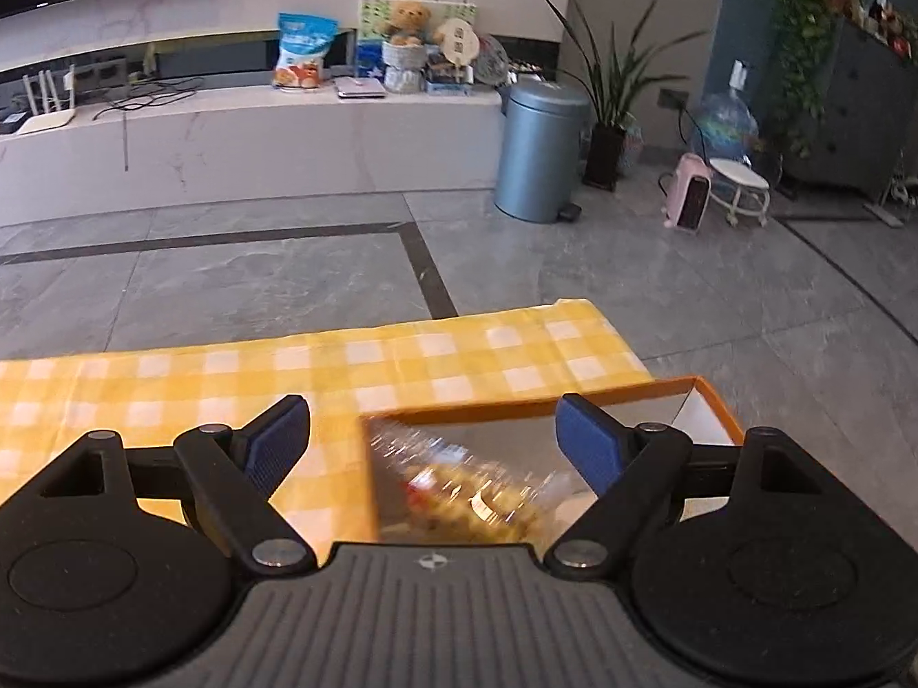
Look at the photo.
Tell me how wide the grey bin is.
A: 23 centimetres
B: 10 centimetres
A
Depth-wise, the potted plant at 614,83 or the grey bin: which comes first?
A: the grey bin
B: the potted plant
A
